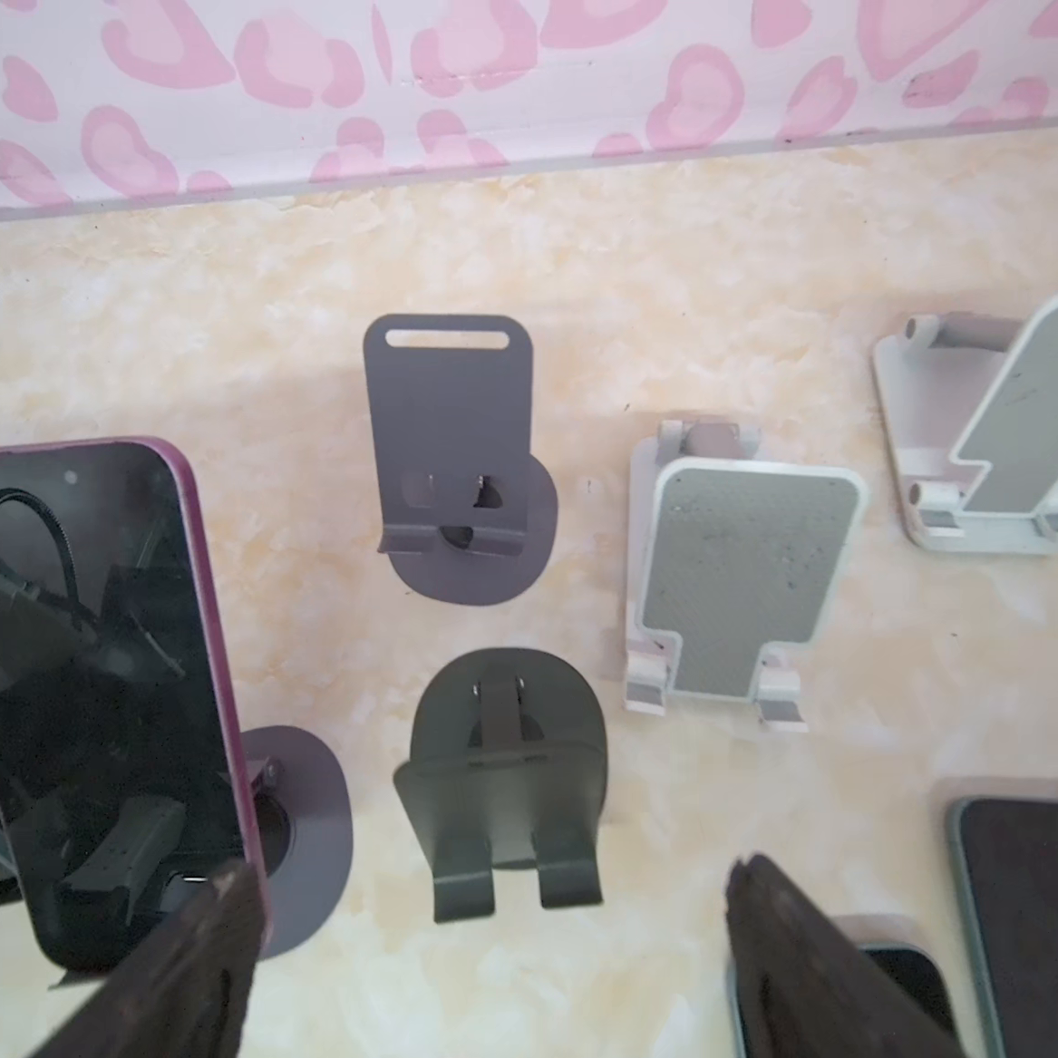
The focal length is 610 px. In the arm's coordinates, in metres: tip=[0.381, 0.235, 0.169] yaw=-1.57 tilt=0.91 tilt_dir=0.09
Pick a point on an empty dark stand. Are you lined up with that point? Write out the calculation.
Empty dark stand: pixel (507, 781)
Going straight down, the gripper lands at: (531, 869)
Gap right in the picture ≈ -0.002 m
Gap up in the picture ≈ 0.022 m
Picture right, in the arm's axes = (cos(yaw), sin(yaw)) = (cos(-1.57), sin(-1.57)) = (0.001, -1.000)
Picture up, in the arm's axes = (-sin(yaw), cos(yaw)) = (1.000, 0.001)
Move = gap right × picture right + gap up × picture up = -0.002 × (0.001, -1.000) + 0.022 × (1.000, 0.001) = (0.022, 0.002) m
Goal = tip + move = (0.381, 0.235) + (0.022, 0.002) = (0.403, 0.237) m
Distance to move = √(0.022² + 0.002²) = 0.022 m
Lined up (within 0.02 m)? 0.022 ≥ 0.02, so no
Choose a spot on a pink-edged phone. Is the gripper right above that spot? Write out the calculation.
Pink-edged phone: pixel (85, 677)
Going straight down, the gripper lands at: (531, 869)
Gap right in the picture ≈ -0.112 m
Gap up in the picture ≈ 0.045 m
Picture right, in the arm's axes = (cos(yaw), sin(yaw)) = (cos(-1.57), sin(-1.57)) = (0.001, -1.000)
Picture up, in the arm's axes = (-sin(yaw), cos(yaw)) = (1.000, 0.001)
Move = gap right × picture right + gap up × picture up = -0.112 × (0.001, -1.000) + 0.045 × (1.000, 0.001) = (0.045, 0.112) m
Goal = tip + move = (0.381, 0.235) + (0.045, 0.112) = (0.426, 0.347) m
Distance to move = √(0.045² + 0.112²) = 0.121 m
Lined up (within 0.02 m)? 0.121 ≥ 0.02, so no
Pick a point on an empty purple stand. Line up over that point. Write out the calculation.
Empty purple stand: pixel (452, 451)
Going straight down, the gripper lands at: (531, 869)
Gap right in the picture ≈ -0.021 m
Gap up in the picture ≈ 0.132 m
Picture right, in the arm's axes = (cos(yaw), sin(yaw)) = (cos(-1.57), sin(-1.57)) = (0.001, -1.000)
Picture up, in the arm's axes = (-sin(yaw), cos(yaw)) = (1.000, 0.001)
Move = gap right × picture right + gap up × picture up = -0.021 × (0.001, -1.000) + 0.132 × (1.000, 0.001) = (0.132, 0.021) m
Goal = tip + move = (0.381, 0.235) + (0.132, 0.021) = (0.513, 0.256) m
Distance to move = √(0.132² + 0.021²) = 0.134 m
Lined up before moving (within 0.02 m)? 0.134 ≥ 0.02, so no
